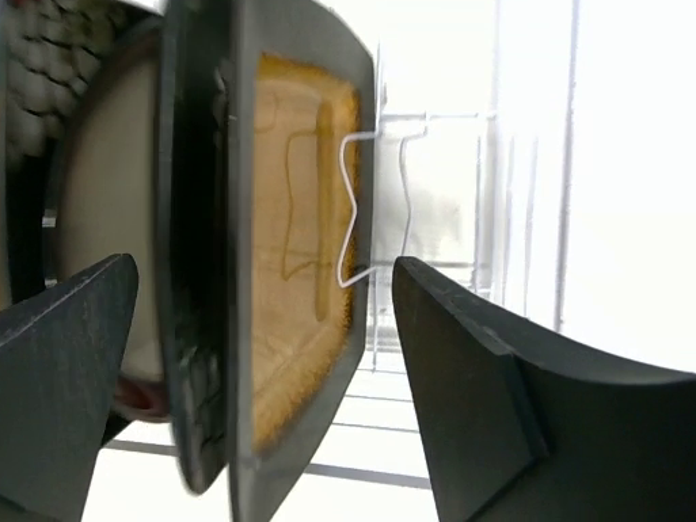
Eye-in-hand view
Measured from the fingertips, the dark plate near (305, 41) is 100 mm away.
